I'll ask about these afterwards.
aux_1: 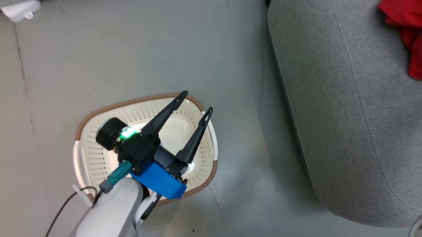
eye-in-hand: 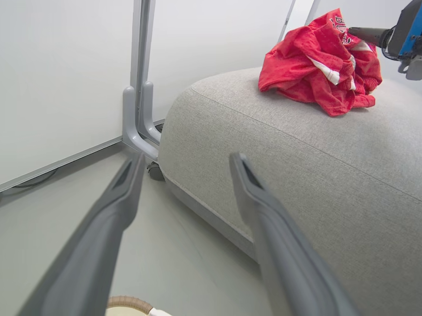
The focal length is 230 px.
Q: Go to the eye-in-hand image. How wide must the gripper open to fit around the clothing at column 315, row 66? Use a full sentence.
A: Side to side, the width of the clothing at column 315, row 66 is about 20.9cm.
